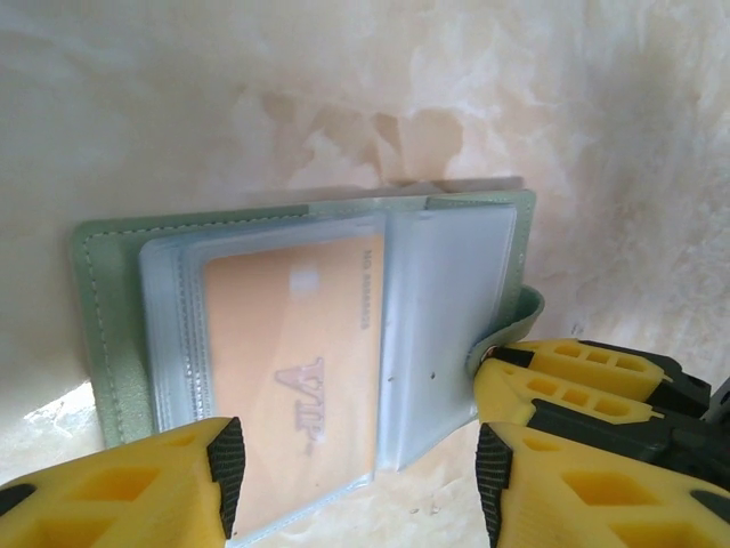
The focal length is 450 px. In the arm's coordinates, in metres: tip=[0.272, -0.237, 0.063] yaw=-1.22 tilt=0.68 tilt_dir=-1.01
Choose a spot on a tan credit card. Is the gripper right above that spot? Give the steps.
Tan credit card: pixel (299, 365)
Going straight down, the gripper lands at: (271, 366)
Error right in the image ≈ 0.008 m
Error up in the image ≈ -0.002 m
Image right, in the arm's axes = (cos(yaw), sin(yaw)) = (cos(-1.22), sin(-1.22)) = (0.344, -0.939)
Image up, in the arm's axes = (-sin(yaw), cos(yaw)) = (0.939, 0.344)
Move = error right · image right + error up · image up = 0.008 · (0.344, -0.939) + (-0.002) · (0.939, 0.344) = (0.001, -0.008) m
New position = tip + move = (0.272, -0.237) + (0.001, -0.008) = (0.273, -0.245) m
Distance to move = √(0.001² + (-0.008)²) = 0.008 m
Lined up (within 0.02 m)? 0.008 < 0.02, so yes
